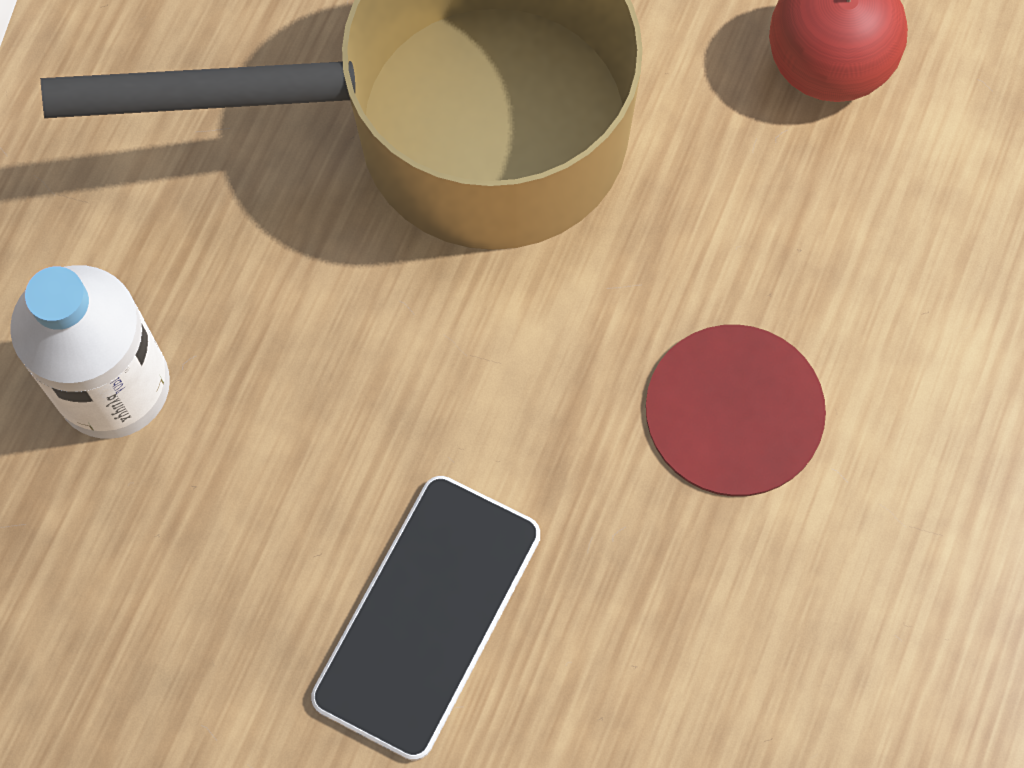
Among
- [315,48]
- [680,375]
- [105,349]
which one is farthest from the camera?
[315,48]

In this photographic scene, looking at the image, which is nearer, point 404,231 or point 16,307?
point 16,307

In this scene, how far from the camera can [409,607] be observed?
3.407 feet

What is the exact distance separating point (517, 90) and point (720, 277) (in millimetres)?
172

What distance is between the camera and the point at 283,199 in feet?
3.705

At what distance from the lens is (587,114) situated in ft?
3.748

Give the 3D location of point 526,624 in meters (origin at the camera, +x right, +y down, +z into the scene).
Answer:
(0.008, 0.135, 1.043)

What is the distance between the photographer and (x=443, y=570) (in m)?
1.045

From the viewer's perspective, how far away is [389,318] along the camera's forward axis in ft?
3.621

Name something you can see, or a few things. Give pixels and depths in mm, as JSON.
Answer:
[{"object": "pot", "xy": [444, 107], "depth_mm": 1144}, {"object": "bottle", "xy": [90, 350], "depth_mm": 979}]

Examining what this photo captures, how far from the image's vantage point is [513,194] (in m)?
1.041

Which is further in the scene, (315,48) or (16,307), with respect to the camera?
(315,48)

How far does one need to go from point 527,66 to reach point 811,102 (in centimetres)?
17.6

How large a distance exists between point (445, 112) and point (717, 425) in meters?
0.257

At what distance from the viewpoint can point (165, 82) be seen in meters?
1.029

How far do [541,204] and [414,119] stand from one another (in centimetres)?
12.4

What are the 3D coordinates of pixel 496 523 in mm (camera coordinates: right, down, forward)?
(-9, 79, 1054)

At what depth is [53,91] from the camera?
1015mm
